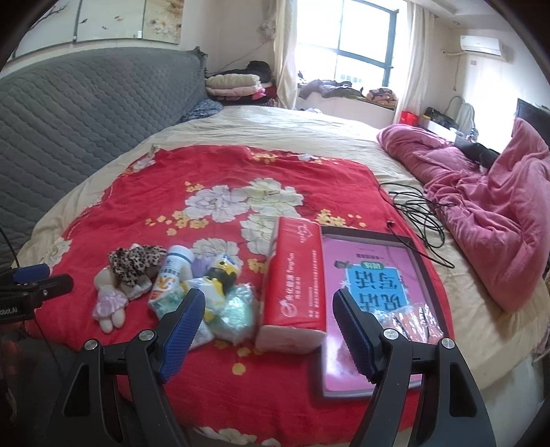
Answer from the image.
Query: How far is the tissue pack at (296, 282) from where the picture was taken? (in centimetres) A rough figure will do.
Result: 24 cm.
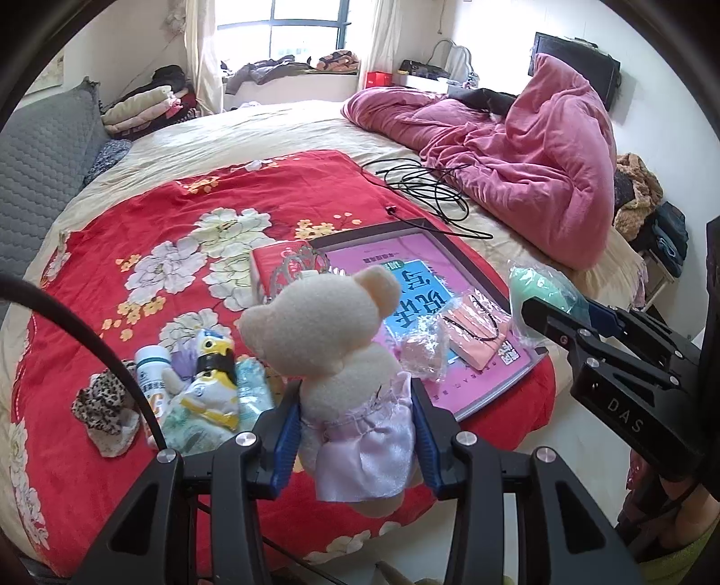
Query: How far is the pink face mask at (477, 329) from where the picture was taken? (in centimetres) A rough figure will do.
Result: 33 cm.
